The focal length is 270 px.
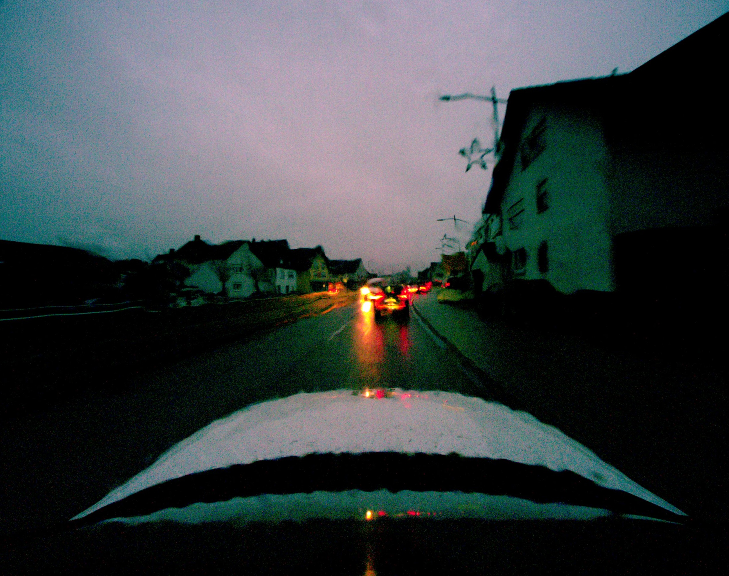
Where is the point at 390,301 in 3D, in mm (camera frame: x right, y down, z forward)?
(1008, 714, 13267)

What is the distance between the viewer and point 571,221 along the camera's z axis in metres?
10.7

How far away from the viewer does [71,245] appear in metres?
13.6

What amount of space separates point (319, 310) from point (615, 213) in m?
15.7

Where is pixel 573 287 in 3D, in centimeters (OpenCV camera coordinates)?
(814, 3, 1088)

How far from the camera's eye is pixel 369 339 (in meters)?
7.96

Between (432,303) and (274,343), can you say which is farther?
(432,303)

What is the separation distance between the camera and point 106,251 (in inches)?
600

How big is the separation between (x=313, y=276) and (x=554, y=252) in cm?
6084

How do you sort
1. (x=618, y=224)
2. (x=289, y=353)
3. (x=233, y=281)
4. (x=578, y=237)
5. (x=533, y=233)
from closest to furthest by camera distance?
(x=289, y=353), (x=618, y=224), (x=578, y=237), (x=533, y=233), (x=233, y=281)

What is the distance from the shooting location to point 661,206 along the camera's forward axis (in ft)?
27.9

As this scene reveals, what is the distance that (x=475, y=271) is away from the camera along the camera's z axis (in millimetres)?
21327

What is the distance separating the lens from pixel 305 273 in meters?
67.3

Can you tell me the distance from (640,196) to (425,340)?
820cm

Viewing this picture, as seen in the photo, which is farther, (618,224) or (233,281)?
(233,281)

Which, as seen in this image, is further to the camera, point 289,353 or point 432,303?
point 432,303

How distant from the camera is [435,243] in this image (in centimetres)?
2260

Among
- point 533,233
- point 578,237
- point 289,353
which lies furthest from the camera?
point 533,233

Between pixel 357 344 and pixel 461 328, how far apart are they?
147 inches

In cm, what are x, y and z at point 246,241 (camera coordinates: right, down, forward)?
(-1983, -716, 4395)

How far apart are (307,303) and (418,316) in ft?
30.7

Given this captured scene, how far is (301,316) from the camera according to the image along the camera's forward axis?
51.2ft

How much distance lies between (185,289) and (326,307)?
27949 mm
